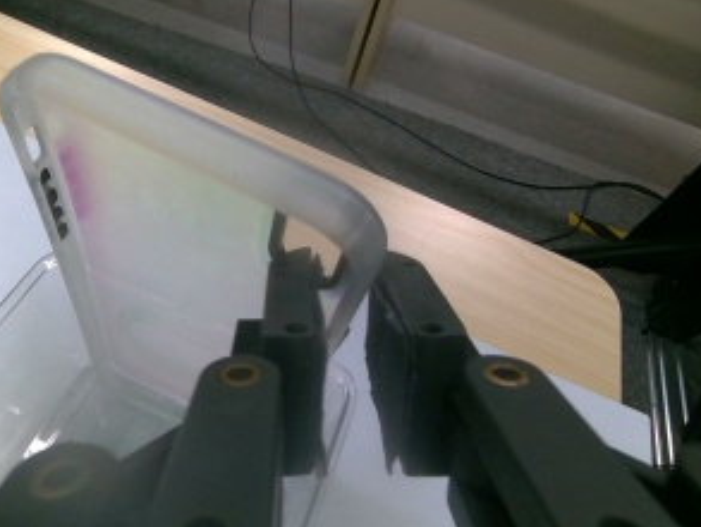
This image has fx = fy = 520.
Estimate the distance between the camera and the point at column 683, row 343. Answer: 133.1 cm.
Point to any case. Answer: column 185, row 250
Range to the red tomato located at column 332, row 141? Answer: No red tomato in view, so I can't say.
